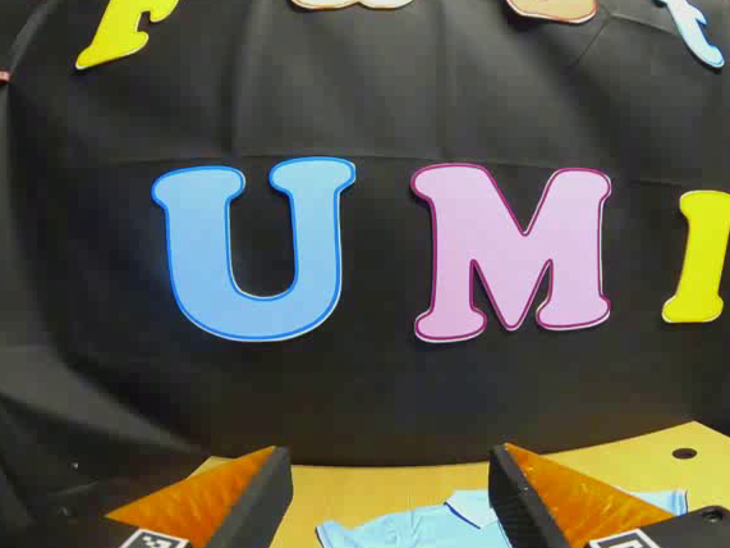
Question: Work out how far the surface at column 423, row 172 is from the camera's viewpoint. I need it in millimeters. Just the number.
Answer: 617

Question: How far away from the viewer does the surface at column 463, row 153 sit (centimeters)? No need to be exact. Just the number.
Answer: 62

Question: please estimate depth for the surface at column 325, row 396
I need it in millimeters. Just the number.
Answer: 671

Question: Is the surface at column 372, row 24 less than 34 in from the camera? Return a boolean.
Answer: True

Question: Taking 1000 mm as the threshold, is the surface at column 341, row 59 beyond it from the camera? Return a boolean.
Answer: False

